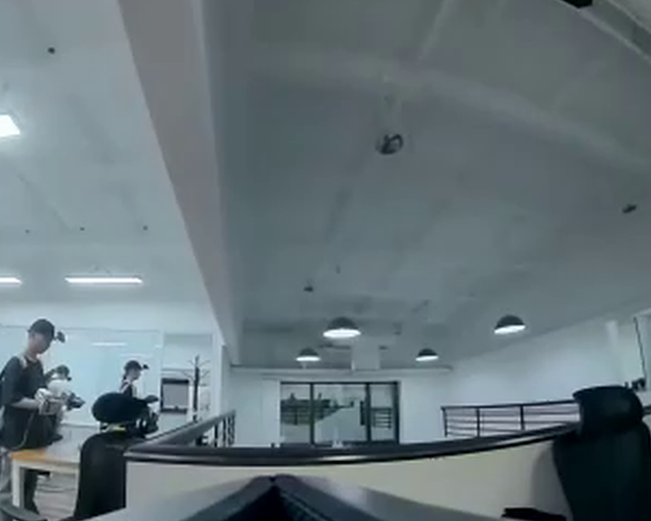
pixel (534, 150) or pixel (443, 235) nearer to camera
Answer: Pixel (534, 150)
Who's closer to the camera, pixel (298, 57) or pixel (85, 159)?
Answer: Pixel (298, 57)
Are the camera and pixel (374, 168) separated by more than 2 m? (yes/no)
Answer: Yes
Can you tell how far pixel (261, 205) is from the camera (m)?
Answer: 4.00 m
What distance is pixel (417, 181) from the camera at (m)?
Answer: 3.86 m
Estimate the true distance between pixel (417, 181) and pixel (85, 159). Report lengths in m.
Answer: 3.70 m
